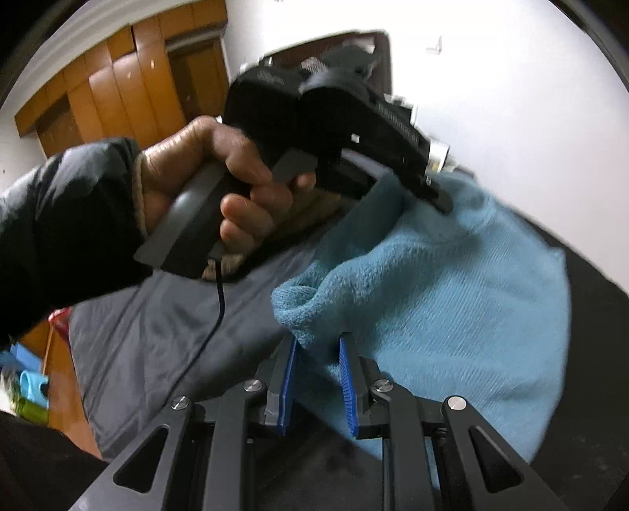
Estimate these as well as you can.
Q: What's the z-distance of the spot at pixel (463, 163) from the camera?
A: 31.5 inches
Q: Identify whichever of the spot at pixel (284, 228) and the spot at pixel (394, 456) lies farther from the camera.
A: The spot at pixel (284, 228)
Q: camera to the spot at pixel (263, 284) distance pls
A: 10.9 inches
Q: Looking at this photo, what's the depth of the spot at pixel (426, 123)?
A: 33.3 inches
Q: What's the z-distance of the spot at pixel (492, 132) from the camera?
A: 23.8 inches
Q: Tell me how far into the scene the spot at pixel (453, 330) sits, measured from the camera.
A: 5.3 inches
